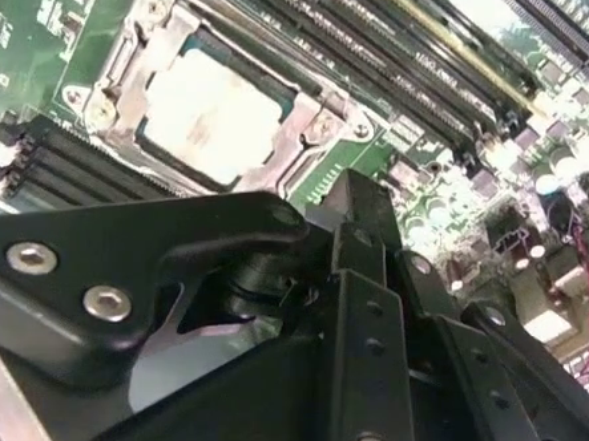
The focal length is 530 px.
### If you measured straight from pixel (464, 47) to pixel (492, 284) with a ruler, what would you get?
110 mm or so.

### Estimate how far the cpu near (212, 110) lies from pixel (454, 274) in the physical scene.
The distance is about 121 mm.

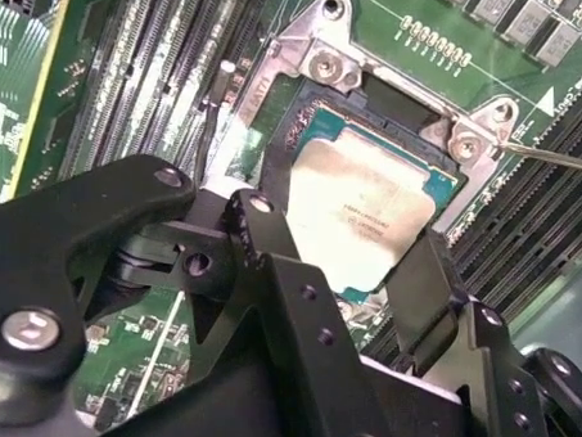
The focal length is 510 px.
### If you measured straight from the socket near (330, 63) to the cpu near (369, 198) with a ruler, what would you get?
39 mm or so.

### Estimate how far pixel (490, 12) lies from pixel (329, 382) in the physical scene.
The distance is about 105 mm.

